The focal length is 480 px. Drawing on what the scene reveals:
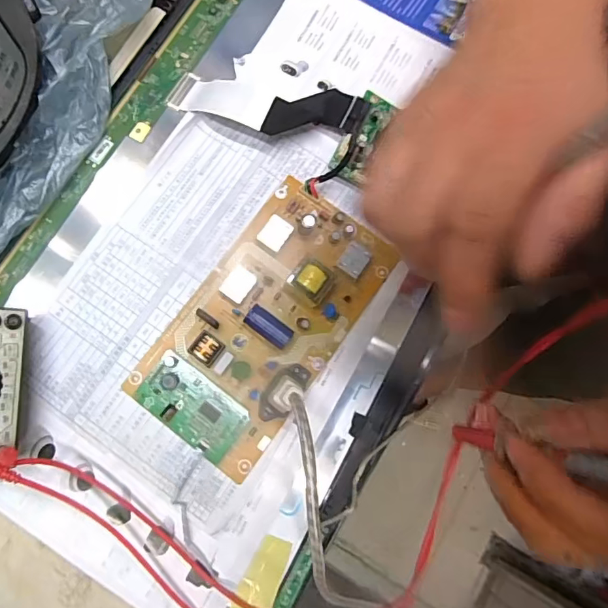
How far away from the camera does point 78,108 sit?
36.4cm

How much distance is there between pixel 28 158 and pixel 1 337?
0.503 feet

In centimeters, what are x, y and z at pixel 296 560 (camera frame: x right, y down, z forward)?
(-0.8, 18.0, 35.6)

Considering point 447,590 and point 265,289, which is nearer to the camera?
point 265,289

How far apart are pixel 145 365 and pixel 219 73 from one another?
259mm

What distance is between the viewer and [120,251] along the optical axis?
14.28 inches

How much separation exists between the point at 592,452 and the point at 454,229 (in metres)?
0.112

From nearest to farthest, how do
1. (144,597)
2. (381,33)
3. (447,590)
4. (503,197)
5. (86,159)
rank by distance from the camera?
(503,197) < (144,597) < (86,159) < (381,33) < (447,590)

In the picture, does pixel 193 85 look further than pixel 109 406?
Yes

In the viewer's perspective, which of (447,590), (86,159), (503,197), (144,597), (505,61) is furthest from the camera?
(447,590)

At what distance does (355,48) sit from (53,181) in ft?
0.925

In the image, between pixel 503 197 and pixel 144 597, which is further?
pixel 144 597

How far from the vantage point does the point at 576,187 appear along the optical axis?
0.669 ft

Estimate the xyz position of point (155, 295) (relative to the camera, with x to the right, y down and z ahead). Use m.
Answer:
(-0.118, -0.007, 0.362)

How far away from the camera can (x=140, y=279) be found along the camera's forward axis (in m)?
0.362

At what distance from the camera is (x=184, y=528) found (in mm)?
339

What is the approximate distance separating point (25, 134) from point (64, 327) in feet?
0.525

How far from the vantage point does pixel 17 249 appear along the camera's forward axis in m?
0.353

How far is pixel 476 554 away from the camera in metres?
1.245

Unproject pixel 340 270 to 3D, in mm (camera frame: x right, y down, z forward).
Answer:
(27, -28, 377)

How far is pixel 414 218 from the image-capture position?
200 mm

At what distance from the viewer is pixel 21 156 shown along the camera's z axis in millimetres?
353

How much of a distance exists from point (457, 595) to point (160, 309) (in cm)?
116.0
